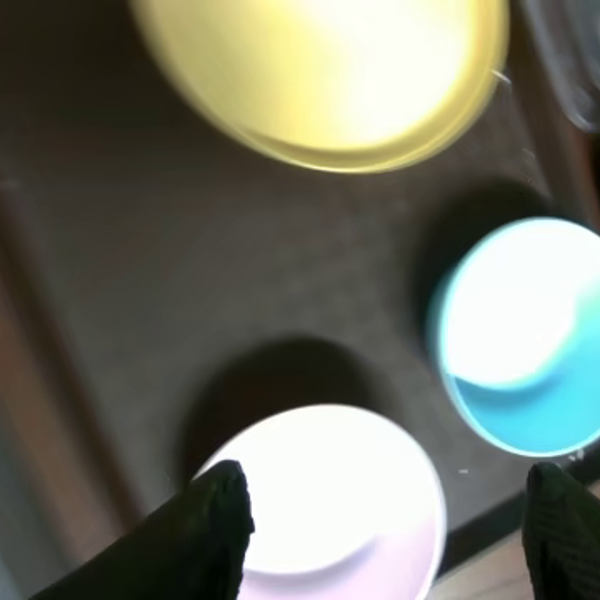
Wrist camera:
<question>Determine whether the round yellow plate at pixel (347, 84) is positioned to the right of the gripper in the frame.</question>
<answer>no</answer>
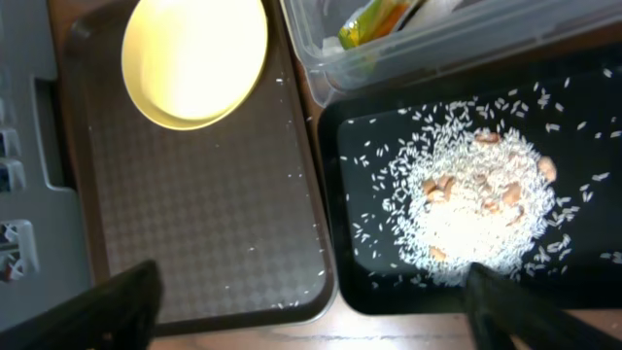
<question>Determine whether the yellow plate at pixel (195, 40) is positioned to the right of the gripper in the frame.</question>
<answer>no</answer>
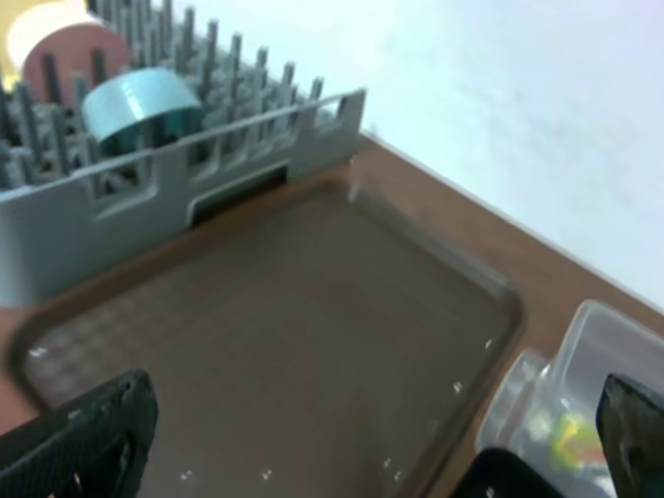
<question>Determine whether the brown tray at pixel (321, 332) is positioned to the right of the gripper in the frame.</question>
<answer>no</answer>
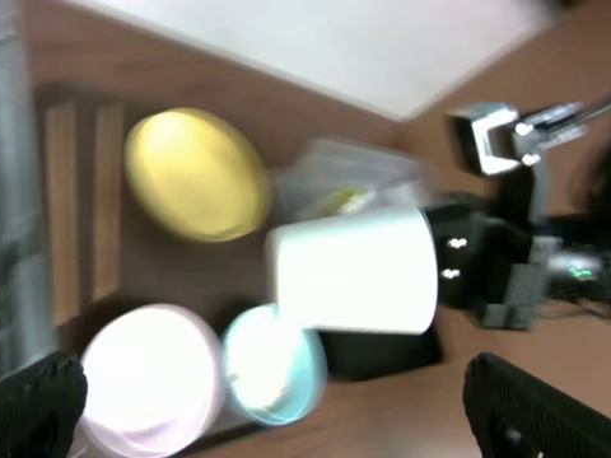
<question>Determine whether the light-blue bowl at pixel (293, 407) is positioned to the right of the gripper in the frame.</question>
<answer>yes</answer>
